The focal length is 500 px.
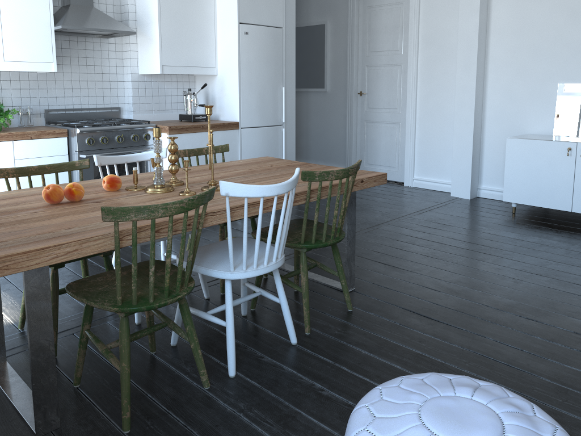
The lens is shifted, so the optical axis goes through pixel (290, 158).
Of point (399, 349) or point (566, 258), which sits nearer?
point (399, 349)

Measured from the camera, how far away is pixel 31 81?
424 cm

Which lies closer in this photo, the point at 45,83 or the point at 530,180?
the point at 45,83

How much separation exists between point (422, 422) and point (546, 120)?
448 centimetres

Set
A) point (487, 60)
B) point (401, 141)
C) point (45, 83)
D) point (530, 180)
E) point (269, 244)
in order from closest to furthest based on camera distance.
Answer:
1. point (269, 244)
2. point (45, 83)
3. point (530, 180)
4. point (487, 60)
5. point (401, 141)

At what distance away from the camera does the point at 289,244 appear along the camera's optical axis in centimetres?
248

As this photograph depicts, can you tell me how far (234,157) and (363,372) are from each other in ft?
9.74

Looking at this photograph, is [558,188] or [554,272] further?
[558,188]

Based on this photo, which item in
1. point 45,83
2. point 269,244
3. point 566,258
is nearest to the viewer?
point 269,244

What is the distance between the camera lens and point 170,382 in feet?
6.76

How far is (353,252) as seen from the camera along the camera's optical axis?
9.74ft

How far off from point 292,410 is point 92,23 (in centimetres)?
344

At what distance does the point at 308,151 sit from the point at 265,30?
2692mm

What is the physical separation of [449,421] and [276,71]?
4184mm

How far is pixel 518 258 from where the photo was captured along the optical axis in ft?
11.7

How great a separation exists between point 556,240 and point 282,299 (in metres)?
2.71

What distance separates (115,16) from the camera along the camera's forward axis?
15.4 ft

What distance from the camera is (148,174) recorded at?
9.31 feet

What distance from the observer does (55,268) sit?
88.2 inches

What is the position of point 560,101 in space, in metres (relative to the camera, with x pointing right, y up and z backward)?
(2.62, 0.55, -4.86)

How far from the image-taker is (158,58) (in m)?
4.51

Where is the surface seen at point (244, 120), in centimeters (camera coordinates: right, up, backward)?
(-45, 37, -486)

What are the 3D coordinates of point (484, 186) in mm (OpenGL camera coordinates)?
(2134, -309, -5503)
